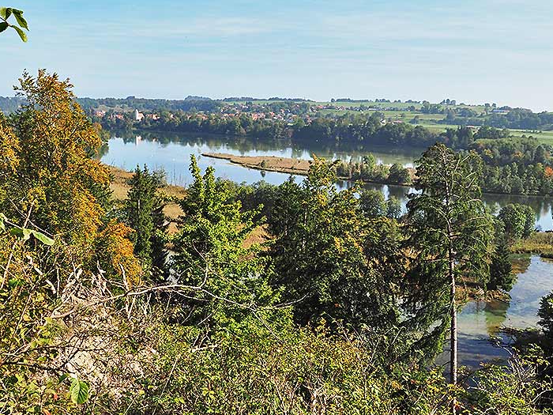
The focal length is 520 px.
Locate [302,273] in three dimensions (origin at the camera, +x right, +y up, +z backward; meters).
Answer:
(0.79, -1.99, -16.00)

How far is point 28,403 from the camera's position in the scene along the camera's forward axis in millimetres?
3061

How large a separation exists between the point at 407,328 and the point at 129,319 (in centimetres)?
1204

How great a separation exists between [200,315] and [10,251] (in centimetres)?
771

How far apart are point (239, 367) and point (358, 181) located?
14.4 m

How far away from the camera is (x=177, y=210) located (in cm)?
4340

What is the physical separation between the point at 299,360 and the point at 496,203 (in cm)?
5733

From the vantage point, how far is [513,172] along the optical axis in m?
67.5

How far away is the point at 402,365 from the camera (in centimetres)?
812

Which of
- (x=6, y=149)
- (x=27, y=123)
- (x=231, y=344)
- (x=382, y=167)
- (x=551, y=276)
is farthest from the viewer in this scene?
(x=382, y=167)

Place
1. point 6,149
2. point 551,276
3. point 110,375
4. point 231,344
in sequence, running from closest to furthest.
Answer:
point 110,375 → point 231,344 → point 6,149 → point 551,276

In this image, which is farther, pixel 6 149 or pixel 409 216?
pixel 409 216

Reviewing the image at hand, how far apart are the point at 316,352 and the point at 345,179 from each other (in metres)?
63.5

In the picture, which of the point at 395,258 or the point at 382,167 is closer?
the point at 395,258

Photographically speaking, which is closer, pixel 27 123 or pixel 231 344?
pixel 231 344

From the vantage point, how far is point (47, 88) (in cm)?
1265

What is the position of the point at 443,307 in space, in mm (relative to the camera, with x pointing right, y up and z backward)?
(4336, -2585, -13945)

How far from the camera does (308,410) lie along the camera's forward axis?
168 inches

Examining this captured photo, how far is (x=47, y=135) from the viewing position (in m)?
12.6

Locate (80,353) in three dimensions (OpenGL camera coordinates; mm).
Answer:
(-1806, -1349, -4758)

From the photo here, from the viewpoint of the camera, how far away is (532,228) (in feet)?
148

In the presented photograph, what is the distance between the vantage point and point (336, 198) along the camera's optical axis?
1686 centimetres

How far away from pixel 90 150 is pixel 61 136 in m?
3.62
